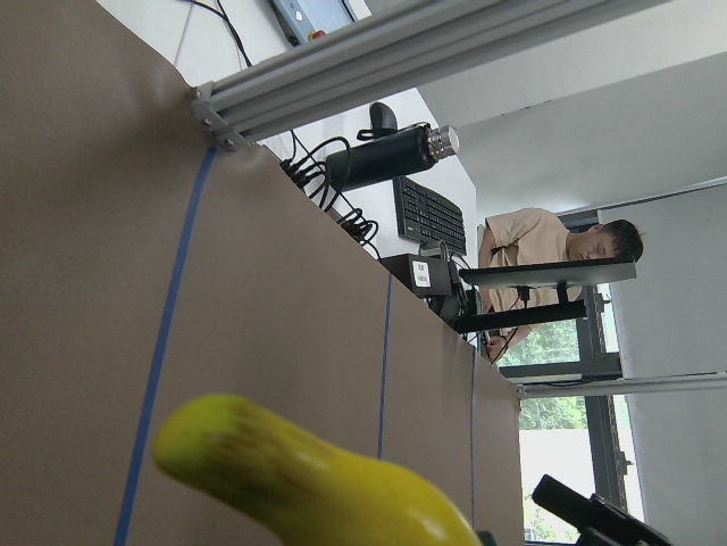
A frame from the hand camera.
point x=240, y=146 range from camera = 53.5 centimetres.
farther of point x=542, y=238 and point x=557, y=32 = Point x=542, y=238.
farther from viewpoint point x=445, y=463 vs point x=264, y=406 = Point x=445, y=463.
